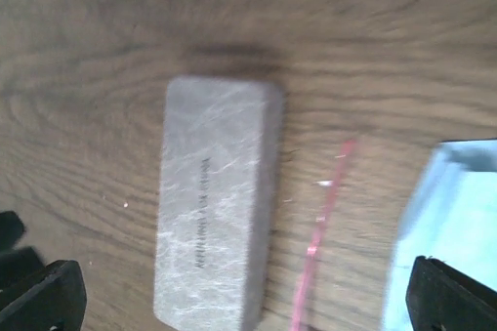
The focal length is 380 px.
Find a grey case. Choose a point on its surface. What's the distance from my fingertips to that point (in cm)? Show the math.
Where the fingertips would meet: at (245, 282), depth ≈ 9.5 cm
Grey case: at (223, 122), depth ≈ 21.0 cm
Forward = object depth - fingertip depth = 21.0 - 9.5 = 11.5 cm
Right of the fingertips ≈ -1.0 cm
Down from the fingertips ≈ -4.7 cm
Straight-line distance = √(forward² + right² + down²) = √(11.5² + (-1.0)² + (-4.7)²) = 12.5 cm
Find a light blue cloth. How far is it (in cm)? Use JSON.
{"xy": [478, 213], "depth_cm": 17.7}
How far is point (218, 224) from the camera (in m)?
0.219
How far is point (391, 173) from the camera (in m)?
0.204
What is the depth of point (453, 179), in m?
0.181
